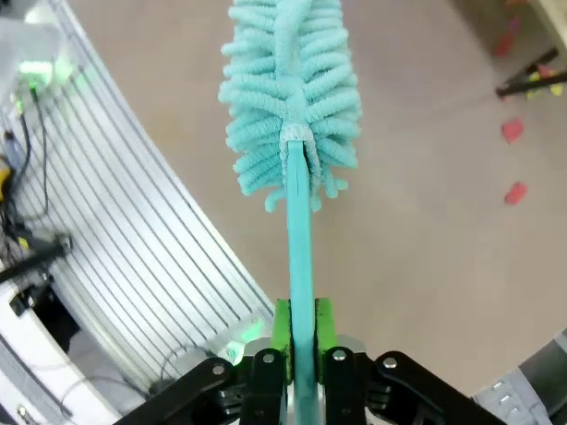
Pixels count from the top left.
### Determine the additional camera distance of the spot at pixel (436, 311) over the spot at pixel (331, 32).
About 0.268 m further away.

### How far is the spot at pixel (89, 92) located from the spot at pixel (367, 197)?
Around 0.536 m.

### Tell me if the spot at pixel (486, 253) is nearer to the camera than 0.2 m. Yes or no?
No.

### Find the real distance, not the image one, between the spot at pixel (486, 253) and the spot at pixel (331, 32).
Around 0.372 m, point to point.

### Is the camera closer to the spot at pixel (367, 197) than to the spot at pixel (428, 407)? Yes or no?
No.

### camera to the spot at pixel (343, 419) distance pls
Maybe 0.074 m.

### If I drew a straight line from the spot at pixel (436, 311) to the spot at pixel (428, 407), how long would it be?
Approximately 0.382 m.

